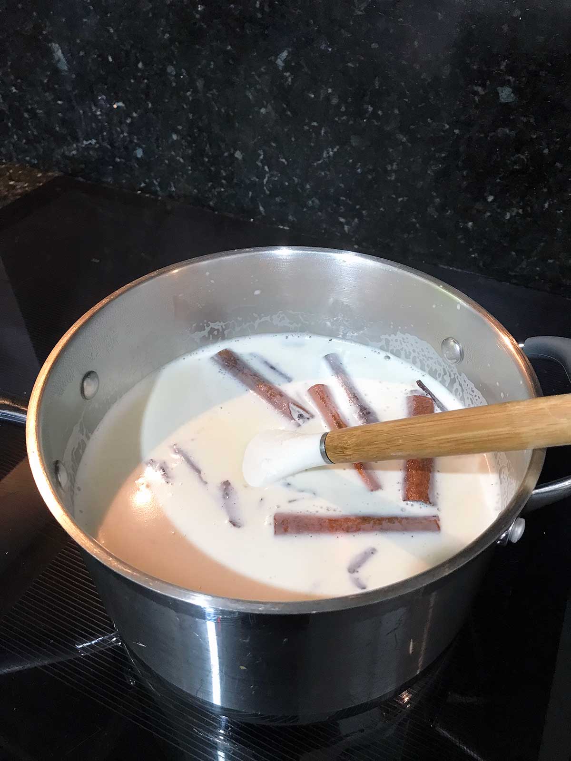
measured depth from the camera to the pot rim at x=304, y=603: 38.9 centimeters.
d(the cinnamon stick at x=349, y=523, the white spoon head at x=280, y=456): 5.2 centimeters.
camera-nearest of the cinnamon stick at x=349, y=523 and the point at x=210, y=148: The cinnamon stick at x=349, y=523.
